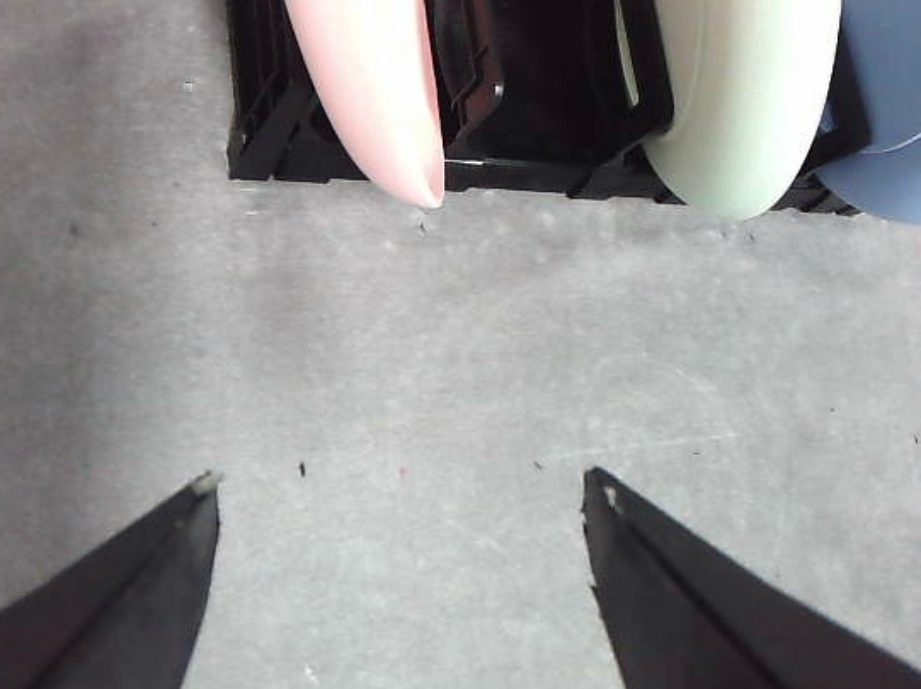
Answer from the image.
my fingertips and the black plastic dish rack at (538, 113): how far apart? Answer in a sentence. Distance from the claw tips to the black plastic dish rack is estimated at 11.7 inches.
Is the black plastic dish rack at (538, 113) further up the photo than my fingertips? Yes.
